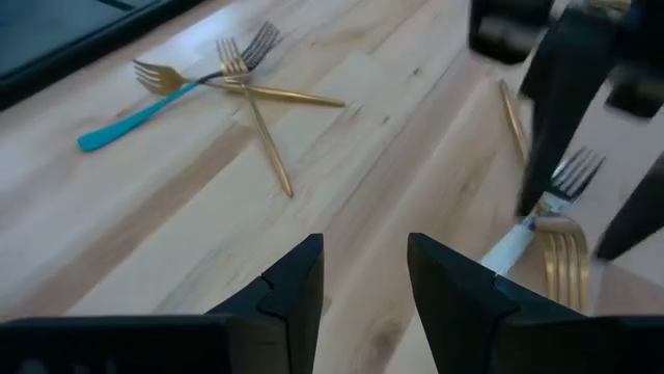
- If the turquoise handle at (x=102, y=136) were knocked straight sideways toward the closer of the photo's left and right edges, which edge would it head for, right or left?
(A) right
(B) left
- (B)
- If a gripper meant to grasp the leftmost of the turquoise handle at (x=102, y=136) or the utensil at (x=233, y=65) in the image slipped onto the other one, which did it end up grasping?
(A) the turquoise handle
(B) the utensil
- (B)
